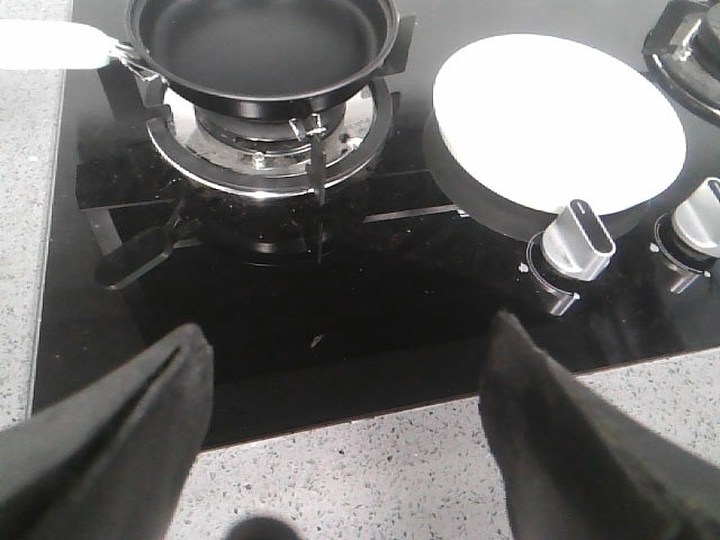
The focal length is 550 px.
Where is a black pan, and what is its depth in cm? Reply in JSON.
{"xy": [249, 59], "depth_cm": 34.3}
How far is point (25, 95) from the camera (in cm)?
41.5
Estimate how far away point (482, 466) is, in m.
0.284
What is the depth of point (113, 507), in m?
0.075
